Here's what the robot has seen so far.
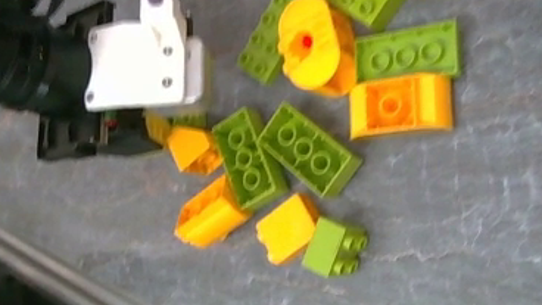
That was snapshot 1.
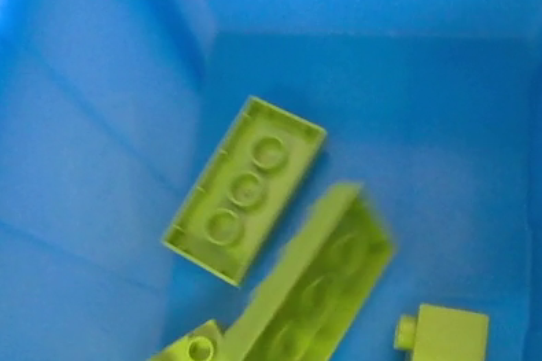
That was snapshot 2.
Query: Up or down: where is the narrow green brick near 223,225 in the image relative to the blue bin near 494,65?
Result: Down
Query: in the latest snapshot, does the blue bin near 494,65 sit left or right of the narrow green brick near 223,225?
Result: Right
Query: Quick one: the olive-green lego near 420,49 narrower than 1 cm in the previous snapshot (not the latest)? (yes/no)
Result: No
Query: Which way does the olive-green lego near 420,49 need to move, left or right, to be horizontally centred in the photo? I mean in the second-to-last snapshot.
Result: Left
